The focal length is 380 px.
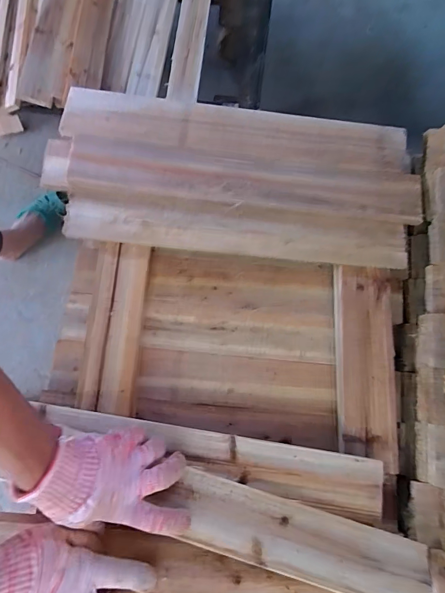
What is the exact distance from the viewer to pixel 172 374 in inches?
21.44

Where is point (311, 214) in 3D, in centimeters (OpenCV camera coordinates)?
(12.6, -11.6, 53.3)

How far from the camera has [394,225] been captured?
53.3cm

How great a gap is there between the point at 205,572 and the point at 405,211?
52.1cm

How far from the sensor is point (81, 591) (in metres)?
0.371

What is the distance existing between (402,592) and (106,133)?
0.675m

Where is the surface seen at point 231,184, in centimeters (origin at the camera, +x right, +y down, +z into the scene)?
(1.3, -15.8, 53.2)

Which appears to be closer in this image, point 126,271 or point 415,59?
point 126,271

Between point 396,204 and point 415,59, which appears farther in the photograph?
point 415,59

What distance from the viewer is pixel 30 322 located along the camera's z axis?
957 mm

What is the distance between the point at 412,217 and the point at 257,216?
21.8 cm

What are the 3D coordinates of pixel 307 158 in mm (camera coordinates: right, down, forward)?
(121, -198, 539)

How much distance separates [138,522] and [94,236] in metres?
0.363

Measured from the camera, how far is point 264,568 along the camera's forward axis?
41.6 centimetres

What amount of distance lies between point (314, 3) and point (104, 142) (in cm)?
106.1

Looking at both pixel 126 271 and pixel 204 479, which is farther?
pixel 126 271

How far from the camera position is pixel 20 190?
3.486ft

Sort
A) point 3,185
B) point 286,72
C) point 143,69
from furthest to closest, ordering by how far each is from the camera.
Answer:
point 286,72, point 3,185, point 143,69

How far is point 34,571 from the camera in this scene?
34.9 centimetres

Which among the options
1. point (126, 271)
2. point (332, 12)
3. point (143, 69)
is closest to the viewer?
point (126, 271)

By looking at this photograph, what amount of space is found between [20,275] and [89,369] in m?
0.611

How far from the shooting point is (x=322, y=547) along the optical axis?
0.422 metres

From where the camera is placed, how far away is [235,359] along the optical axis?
1.802ft
